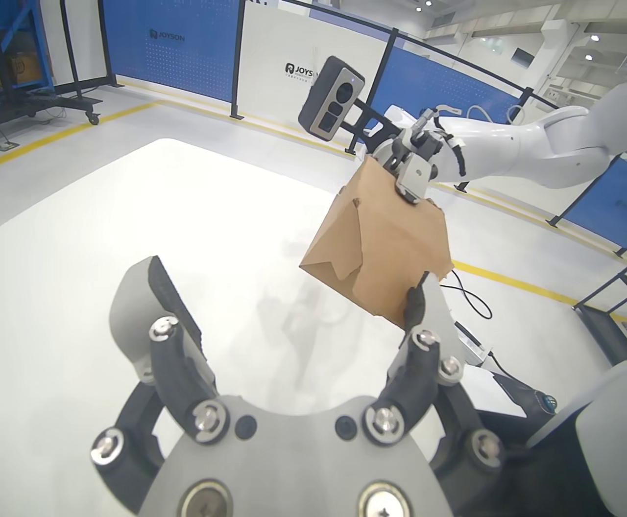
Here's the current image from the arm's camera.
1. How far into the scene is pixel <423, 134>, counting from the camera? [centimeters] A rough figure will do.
20 centimeters
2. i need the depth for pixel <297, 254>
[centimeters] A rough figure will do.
39 centimeters
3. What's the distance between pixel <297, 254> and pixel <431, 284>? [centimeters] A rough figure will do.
29 centimeters
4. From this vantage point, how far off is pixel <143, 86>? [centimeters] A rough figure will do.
259 centimeters
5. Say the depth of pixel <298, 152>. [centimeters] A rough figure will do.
242 centimeters
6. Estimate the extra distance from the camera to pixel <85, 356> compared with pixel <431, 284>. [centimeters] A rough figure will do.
10 centimeters
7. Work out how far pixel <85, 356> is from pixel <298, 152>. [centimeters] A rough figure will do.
254 centimeters
